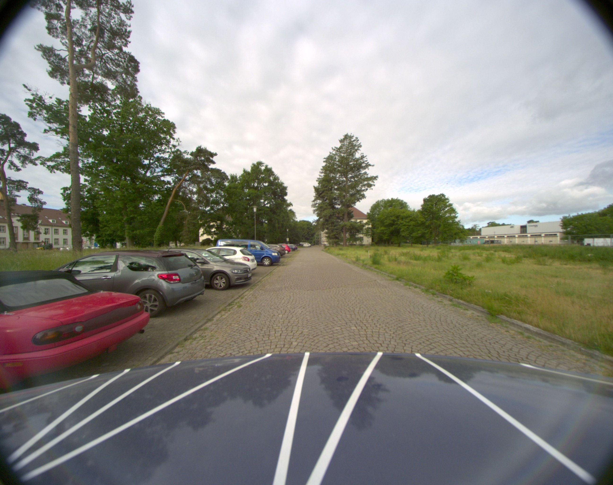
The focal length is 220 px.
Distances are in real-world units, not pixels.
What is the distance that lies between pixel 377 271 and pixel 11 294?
41.1 feet

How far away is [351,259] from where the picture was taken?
67.3 ft

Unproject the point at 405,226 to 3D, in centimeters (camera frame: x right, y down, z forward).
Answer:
(2475, -453, 5462)

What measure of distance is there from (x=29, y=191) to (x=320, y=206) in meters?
52.2

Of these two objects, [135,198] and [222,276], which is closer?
[222,276]

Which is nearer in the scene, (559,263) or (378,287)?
(378,287)

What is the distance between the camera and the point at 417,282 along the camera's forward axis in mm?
8363

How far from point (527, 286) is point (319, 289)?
24.5ft

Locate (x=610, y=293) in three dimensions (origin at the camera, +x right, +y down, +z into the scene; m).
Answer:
(9.11, 1.45, 6.49)

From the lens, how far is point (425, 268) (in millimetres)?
12086

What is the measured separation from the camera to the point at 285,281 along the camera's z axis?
386 inches

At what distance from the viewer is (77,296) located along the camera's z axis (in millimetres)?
3397

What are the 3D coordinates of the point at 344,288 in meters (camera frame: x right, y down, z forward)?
(1.39, 1.62, 8.09)

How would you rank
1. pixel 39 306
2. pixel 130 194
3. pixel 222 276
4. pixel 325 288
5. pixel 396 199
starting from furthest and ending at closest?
pixel 396 199
pixel 130 194
pixel 325 288
pixel 222 276
pixel 39 306

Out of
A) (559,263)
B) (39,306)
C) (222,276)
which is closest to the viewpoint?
(39,306)

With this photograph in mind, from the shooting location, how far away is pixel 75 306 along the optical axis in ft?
10.8

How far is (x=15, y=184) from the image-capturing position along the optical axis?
33492mm

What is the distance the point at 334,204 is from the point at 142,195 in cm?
4067

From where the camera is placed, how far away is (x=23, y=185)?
111 ft

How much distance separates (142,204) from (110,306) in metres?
48.1

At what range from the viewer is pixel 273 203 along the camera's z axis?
62.9m

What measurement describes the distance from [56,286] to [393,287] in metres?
8.95

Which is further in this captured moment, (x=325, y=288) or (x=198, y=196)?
(x=198, y=196)
